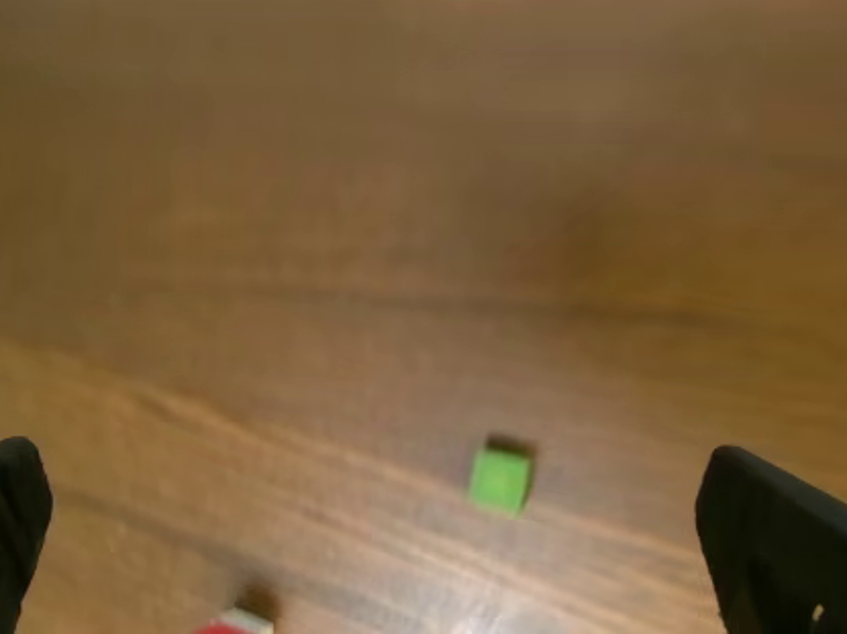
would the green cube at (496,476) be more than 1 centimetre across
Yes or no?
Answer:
yes
